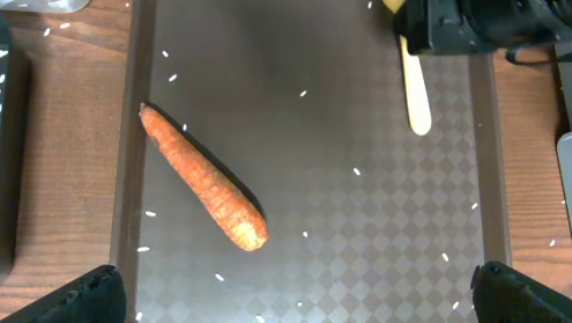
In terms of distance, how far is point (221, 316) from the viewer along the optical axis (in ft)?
0.881

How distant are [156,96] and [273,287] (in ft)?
0.544

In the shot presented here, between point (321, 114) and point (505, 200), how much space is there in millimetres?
177

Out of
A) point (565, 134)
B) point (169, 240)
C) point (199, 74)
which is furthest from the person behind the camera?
point (565, 134)

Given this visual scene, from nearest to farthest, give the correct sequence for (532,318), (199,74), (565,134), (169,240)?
(532,318), (169,240), (199,74), (565,134)

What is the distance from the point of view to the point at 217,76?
0.292m

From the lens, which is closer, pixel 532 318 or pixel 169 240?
pixel 532 318

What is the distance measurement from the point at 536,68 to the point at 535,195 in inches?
4.80

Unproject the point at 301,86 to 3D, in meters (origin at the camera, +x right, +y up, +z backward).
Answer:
(0.012, 0.061, -0.302)

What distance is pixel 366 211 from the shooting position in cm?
29.7

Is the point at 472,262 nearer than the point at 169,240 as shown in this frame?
No

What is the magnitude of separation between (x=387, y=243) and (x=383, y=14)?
197mm

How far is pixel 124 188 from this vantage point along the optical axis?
269 millimetres

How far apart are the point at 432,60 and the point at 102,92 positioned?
0.898 ft

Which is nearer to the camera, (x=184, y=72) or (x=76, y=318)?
(x=76, y=318)

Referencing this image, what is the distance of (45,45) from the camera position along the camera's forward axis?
0.278m

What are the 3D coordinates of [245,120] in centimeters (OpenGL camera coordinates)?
(-3.1, 3.1, -29.1)

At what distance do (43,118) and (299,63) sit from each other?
0.639 feet

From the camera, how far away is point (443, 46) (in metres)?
0.222

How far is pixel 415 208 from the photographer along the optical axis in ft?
0.997

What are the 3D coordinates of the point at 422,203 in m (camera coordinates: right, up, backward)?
(0.112, -0.034, -0.306)

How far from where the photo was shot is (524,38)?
0.666ft

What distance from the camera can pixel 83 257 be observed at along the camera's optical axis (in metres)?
0.263
